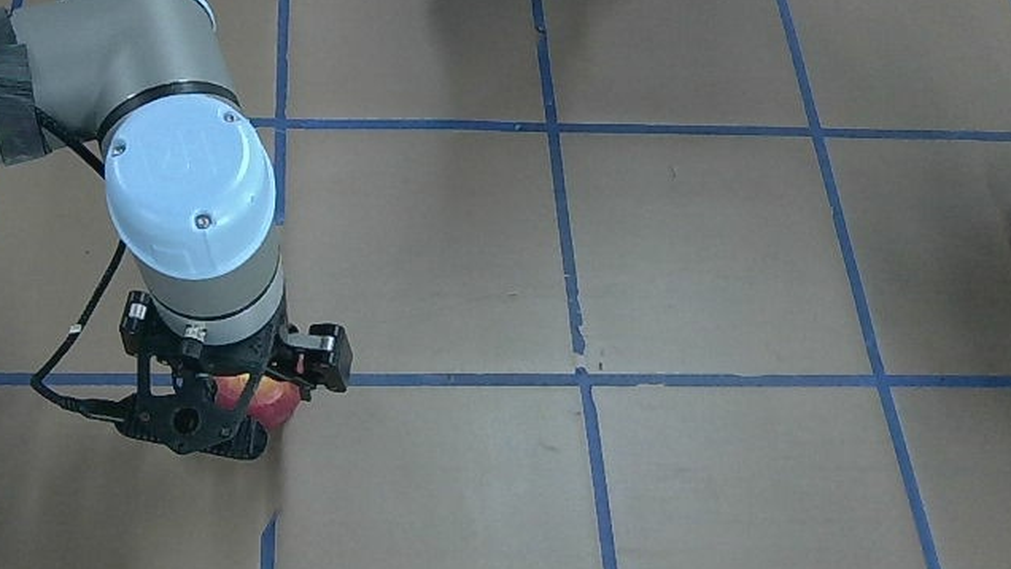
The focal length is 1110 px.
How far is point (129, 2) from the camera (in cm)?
55.9
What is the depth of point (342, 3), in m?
1.04
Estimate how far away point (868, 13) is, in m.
1.06
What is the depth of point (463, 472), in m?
0.82
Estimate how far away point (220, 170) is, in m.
0.50
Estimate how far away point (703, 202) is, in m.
0.95
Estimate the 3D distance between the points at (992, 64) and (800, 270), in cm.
31.8
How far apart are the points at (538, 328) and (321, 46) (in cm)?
32.6
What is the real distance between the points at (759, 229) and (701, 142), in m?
0.10
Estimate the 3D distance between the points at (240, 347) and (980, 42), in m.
0.81
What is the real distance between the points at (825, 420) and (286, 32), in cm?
56.5
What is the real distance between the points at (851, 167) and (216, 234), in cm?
69.2
